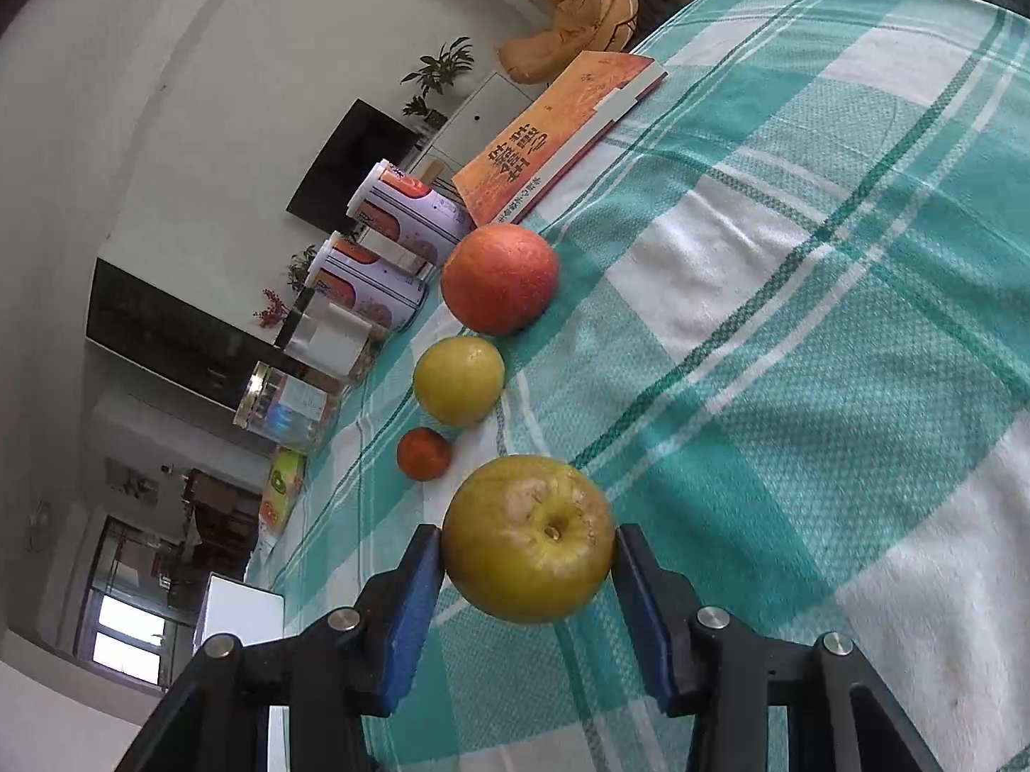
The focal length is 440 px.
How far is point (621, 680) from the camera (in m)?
0.123
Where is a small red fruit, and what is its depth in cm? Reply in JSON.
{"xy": [422, 449], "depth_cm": 24.6}
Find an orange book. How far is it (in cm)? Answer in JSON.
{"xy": [599, 87], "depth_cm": 27.0}
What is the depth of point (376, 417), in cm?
39.0
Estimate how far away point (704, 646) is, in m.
0.067
